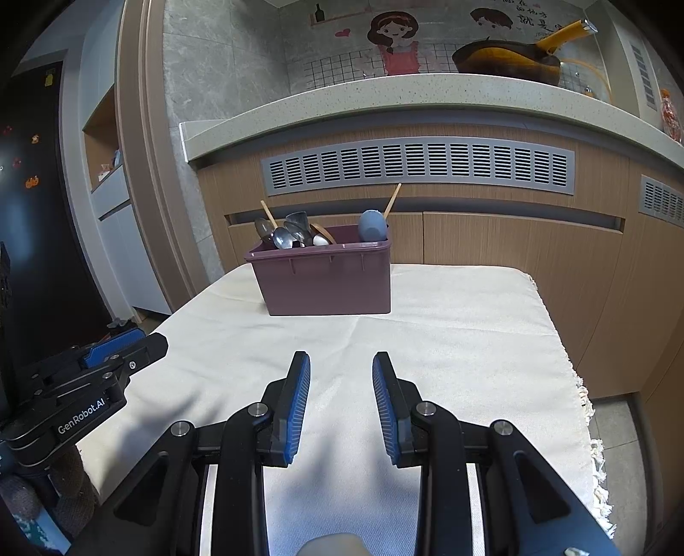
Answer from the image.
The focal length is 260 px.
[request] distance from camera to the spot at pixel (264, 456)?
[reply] 0.062 m.
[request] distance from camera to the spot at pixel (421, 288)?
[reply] 0.393 m.
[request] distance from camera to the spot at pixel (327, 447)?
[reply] 0.192 m.
